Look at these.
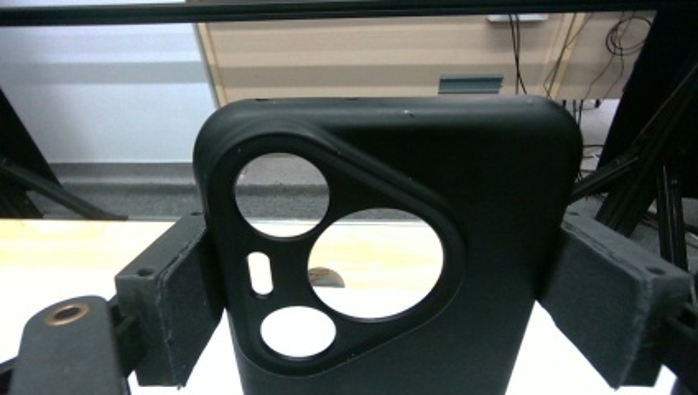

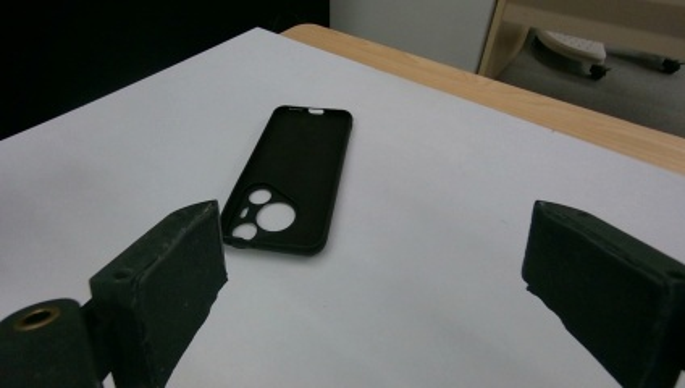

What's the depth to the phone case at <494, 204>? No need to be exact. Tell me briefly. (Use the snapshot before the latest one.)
8 cm, roughly.
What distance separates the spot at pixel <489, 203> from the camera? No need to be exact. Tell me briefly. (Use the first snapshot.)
It's 8 cm away.
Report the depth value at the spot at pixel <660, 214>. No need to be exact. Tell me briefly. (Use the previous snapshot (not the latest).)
The depth is 99 cm.
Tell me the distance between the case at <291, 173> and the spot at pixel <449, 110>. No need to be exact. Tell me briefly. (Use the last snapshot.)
I get 18 cm.
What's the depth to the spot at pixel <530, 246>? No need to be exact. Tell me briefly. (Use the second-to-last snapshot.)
I'd estimate 8 cm.
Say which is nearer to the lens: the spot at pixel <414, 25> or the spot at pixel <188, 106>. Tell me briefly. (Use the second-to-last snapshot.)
The spot at pixel <414, 25> is the nearer one.
